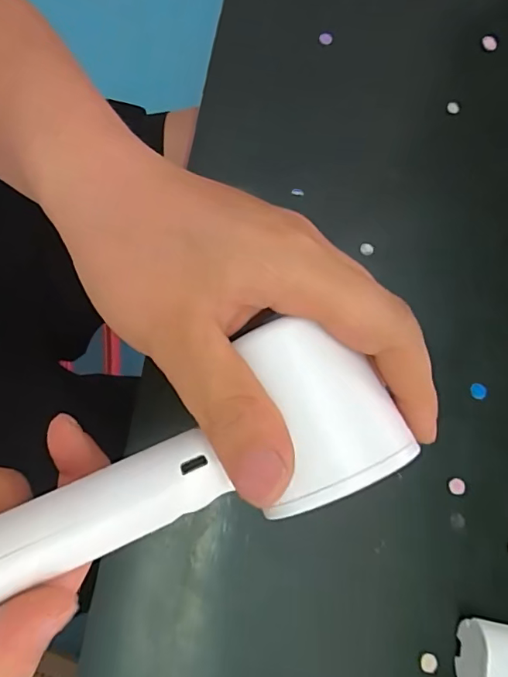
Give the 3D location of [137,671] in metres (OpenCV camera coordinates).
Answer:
(-0.058, 0.152, 0.257)

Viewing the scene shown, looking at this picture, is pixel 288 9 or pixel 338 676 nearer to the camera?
pixel 338 676

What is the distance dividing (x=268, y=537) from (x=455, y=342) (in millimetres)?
147

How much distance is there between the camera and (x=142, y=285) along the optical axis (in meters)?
0.151

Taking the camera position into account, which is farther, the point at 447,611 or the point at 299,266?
the point at 447,611

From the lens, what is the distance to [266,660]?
10.73 inches

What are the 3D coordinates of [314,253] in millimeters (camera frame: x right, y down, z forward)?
(18, -28, 157)

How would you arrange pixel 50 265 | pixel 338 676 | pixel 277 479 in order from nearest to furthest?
pixel 277 479 < pixel 338 676 < pixel 50 265

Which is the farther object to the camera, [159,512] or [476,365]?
[476,365]

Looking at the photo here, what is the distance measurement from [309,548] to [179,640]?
0.077m

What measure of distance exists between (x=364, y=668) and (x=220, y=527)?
9.3 cm

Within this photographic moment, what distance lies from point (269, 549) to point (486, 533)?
0.112 m

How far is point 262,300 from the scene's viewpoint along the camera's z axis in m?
0.159

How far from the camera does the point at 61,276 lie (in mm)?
443

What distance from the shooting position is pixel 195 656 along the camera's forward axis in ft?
0.868

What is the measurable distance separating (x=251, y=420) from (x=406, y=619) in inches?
7.42

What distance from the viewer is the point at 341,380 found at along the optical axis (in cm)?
16.7

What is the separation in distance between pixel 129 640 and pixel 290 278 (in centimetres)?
20.3

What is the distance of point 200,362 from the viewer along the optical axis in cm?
15.1

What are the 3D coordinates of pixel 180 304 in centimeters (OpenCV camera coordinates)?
(-2.3, -1.2, 15.0)

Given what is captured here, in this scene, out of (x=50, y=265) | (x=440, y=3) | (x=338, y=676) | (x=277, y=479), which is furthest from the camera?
(x=50, y=265)

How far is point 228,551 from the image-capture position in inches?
10.75

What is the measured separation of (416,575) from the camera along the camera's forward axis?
0.284 m
